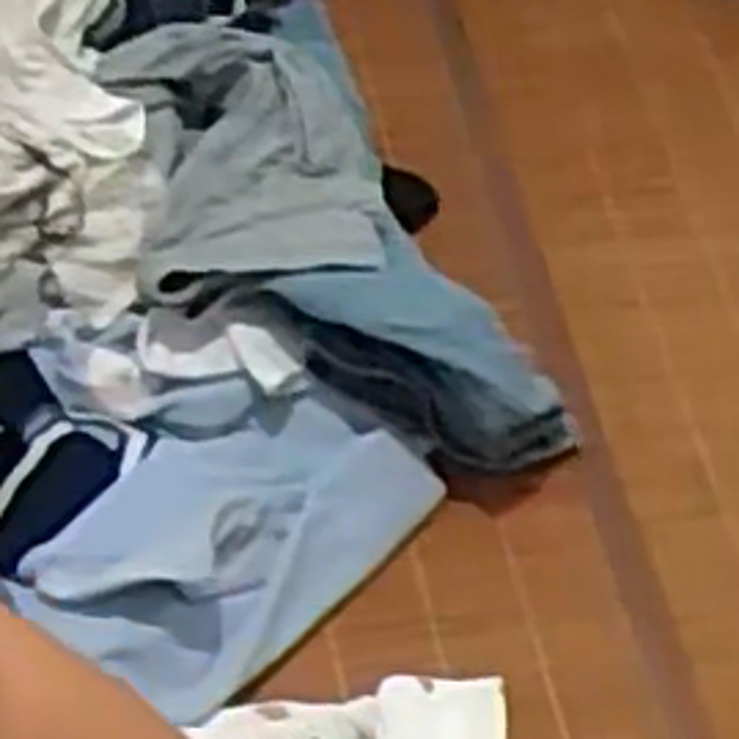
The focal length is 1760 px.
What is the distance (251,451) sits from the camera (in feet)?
3.649

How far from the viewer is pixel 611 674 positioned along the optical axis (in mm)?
1082

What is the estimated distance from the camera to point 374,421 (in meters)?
1.142

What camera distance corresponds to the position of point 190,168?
1174 millimetres

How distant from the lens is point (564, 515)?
3.820 ft

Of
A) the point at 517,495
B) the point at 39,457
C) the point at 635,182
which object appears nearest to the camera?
the point at 39,457

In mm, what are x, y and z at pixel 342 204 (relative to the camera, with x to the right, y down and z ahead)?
(-18, -106, 1144)

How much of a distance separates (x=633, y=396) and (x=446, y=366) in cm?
20.0

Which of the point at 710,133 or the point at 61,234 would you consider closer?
the point at 61,234

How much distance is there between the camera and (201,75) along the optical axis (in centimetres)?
122.3

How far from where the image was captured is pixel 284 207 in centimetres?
113.7

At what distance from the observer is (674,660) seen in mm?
1093

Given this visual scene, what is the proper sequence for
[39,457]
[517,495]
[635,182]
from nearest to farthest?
[39,457] → [517,495] → [635,182]

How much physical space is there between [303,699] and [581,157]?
0.555m

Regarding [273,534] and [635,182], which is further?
[635,182]

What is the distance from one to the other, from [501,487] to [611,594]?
106mm

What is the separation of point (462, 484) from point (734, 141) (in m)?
0.413

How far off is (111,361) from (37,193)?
117 mm

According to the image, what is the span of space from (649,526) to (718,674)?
0.379 ft

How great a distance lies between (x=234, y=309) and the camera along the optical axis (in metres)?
1.108

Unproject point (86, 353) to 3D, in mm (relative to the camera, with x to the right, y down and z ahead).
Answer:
(-178, -10, 1099)

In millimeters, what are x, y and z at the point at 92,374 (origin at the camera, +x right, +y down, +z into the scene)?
(-174, 3, 1096)

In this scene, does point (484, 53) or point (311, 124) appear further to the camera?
point (484, 53)
